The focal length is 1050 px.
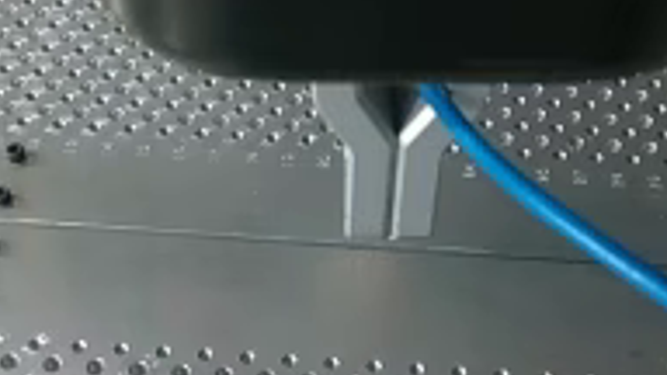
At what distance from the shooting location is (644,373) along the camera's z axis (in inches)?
19.78

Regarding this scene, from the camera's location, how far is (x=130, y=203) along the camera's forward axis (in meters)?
0.55

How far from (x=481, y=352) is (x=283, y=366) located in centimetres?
9.4

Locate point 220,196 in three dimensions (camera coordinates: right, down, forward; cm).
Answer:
(-6.0, 0.5, 55.9)

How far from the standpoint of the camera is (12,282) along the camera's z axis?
52.0cm

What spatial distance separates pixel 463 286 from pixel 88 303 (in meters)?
0.18

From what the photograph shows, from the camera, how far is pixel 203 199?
557 millimetres

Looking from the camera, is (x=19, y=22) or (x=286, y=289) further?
(x=19, y=22)

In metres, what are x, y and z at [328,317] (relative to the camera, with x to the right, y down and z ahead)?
(-0.003, 0.063, 0.514)

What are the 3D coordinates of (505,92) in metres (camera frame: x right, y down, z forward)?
(0.100, -0.056, 0.615)

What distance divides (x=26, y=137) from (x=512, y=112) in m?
0.27

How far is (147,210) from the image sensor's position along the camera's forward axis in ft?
1.81

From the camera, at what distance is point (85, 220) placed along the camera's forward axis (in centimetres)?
54.6

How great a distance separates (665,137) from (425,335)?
0.637 feet

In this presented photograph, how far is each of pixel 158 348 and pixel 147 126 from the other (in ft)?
0.47

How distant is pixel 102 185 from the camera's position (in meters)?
0.56

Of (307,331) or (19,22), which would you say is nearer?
(307,331)

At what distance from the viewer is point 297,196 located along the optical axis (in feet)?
1.84

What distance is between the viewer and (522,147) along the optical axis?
0.59 metres

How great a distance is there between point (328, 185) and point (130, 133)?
11.6 centimetres
